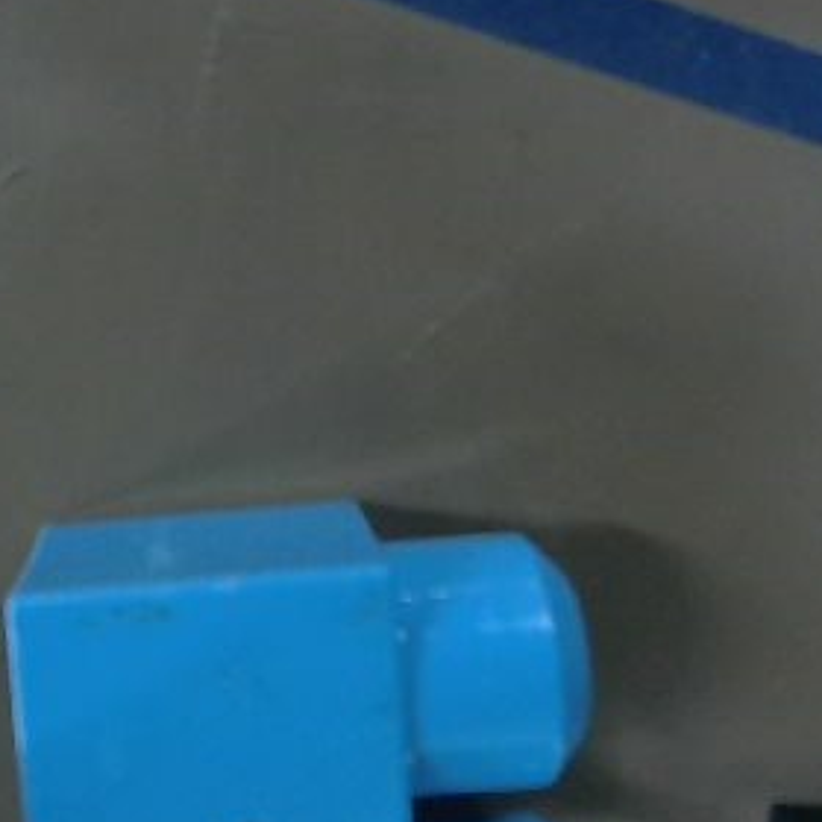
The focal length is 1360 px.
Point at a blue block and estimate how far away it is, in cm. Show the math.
Location: (242, 685)
Edge pixels: (25, 789), (559, 769)
Apparent size = sqrt((559 - 25)^2 + (789 - 769)^2) = 534 px
Actual size ≈ 5.4 cm
Distance = focal length * actual size / apparent size = 1360 * 5.4 / 534 = 13.8 cm
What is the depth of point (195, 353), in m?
0.158
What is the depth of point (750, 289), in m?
0.159
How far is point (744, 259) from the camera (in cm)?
15.9
